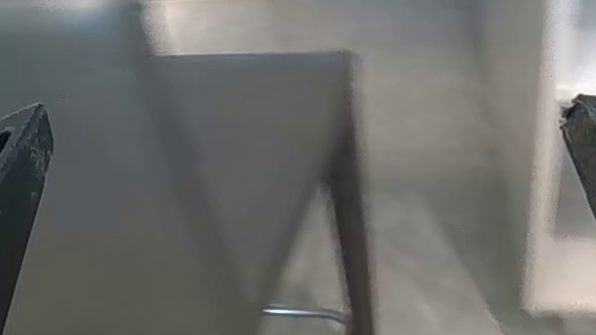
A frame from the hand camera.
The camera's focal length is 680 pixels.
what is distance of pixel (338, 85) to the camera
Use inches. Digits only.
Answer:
25.6
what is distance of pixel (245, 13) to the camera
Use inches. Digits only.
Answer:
90.4
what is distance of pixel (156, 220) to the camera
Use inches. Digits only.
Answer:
12.4
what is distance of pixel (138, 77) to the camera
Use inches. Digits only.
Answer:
11.0
